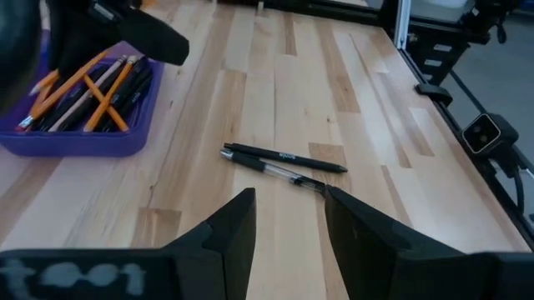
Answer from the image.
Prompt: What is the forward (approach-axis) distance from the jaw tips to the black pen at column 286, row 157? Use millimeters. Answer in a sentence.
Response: Ignoring sideways offset, the black pen at column 286, row 157 is ahead of the fingertips along the gripper's axis by 194 mm.

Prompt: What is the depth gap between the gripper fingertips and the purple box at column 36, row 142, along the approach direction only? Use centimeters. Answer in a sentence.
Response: For the fingertips to be even with the purple box at column 36, row 142, the arm must advance 14.0 cm.

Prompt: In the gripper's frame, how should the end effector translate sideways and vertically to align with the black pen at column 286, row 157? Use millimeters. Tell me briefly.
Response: Move 9 mm to the right and 56 mm down.

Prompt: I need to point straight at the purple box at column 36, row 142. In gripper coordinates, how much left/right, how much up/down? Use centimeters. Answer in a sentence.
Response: Move the gripper 22.8 cm to the left and 2.1 cm down.

